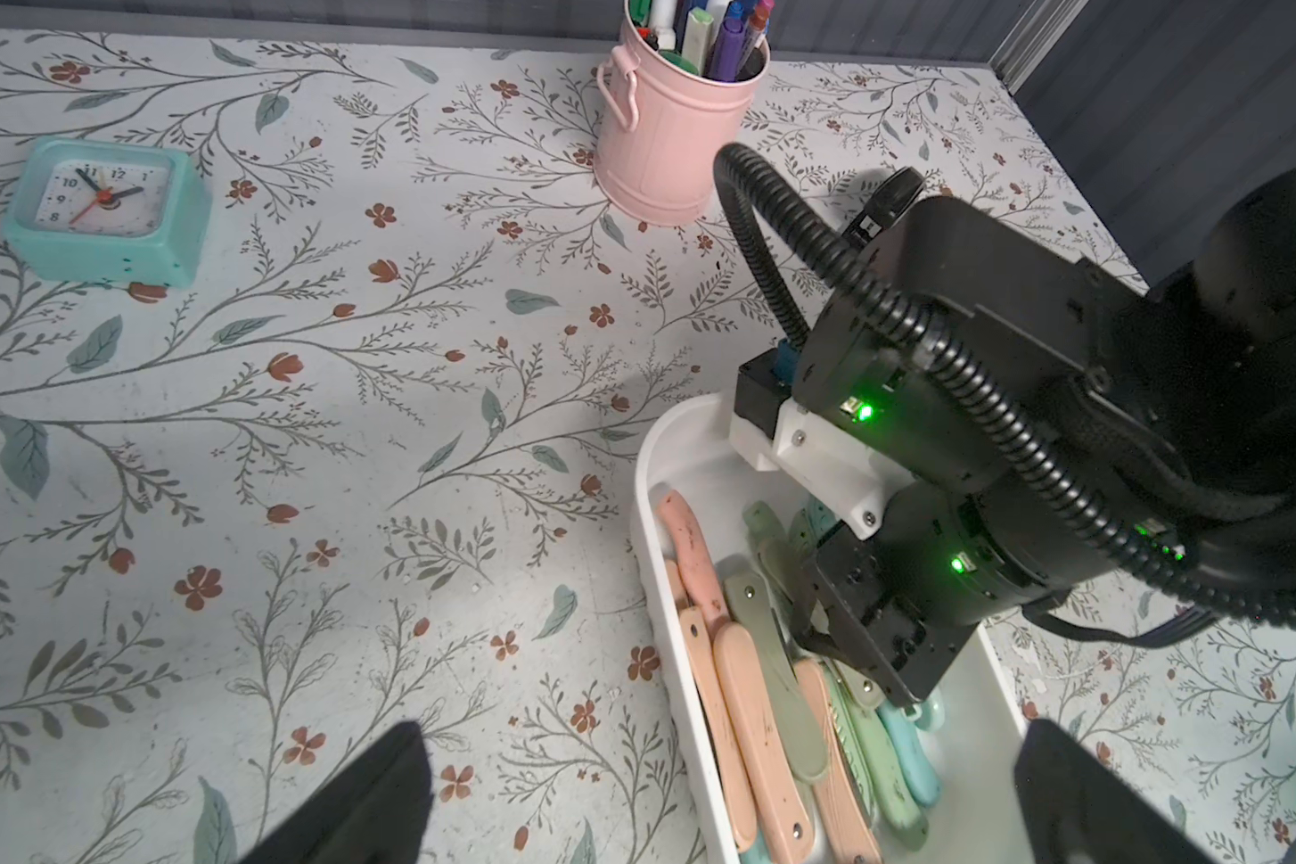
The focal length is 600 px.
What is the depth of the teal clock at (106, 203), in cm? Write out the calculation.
Physical span ≈ 6.6 cm
Opposite edges: (98, 281), (113, 144)
Apparent span = √((113 - 98)² + (281 - 144)²) = 138 px
Depth = focal length · physical span / apparent span = 600 · 6.6 / 138 = 28.7 cm
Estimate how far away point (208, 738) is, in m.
0.238
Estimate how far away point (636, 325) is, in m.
0.395
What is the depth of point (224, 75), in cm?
36.8
